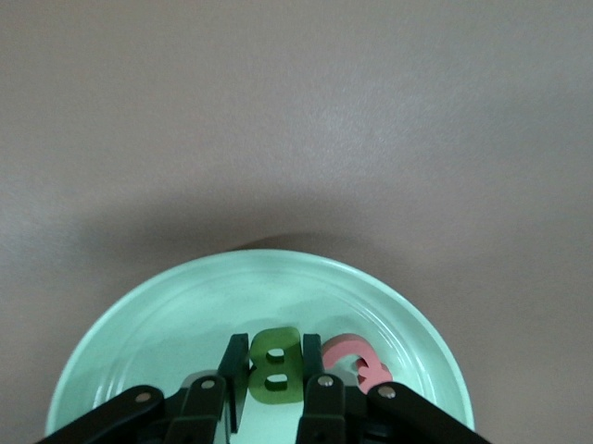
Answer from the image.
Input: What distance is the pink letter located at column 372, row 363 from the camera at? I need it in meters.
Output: 0.176 meters
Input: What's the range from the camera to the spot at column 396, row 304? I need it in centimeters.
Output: 16.1 centimeters
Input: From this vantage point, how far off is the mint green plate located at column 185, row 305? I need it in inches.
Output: 7.0 inches
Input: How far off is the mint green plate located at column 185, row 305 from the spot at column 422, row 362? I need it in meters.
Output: 0.120 meters
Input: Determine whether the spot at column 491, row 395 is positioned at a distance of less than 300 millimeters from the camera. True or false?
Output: true
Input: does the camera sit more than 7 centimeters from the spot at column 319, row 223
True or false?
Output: true
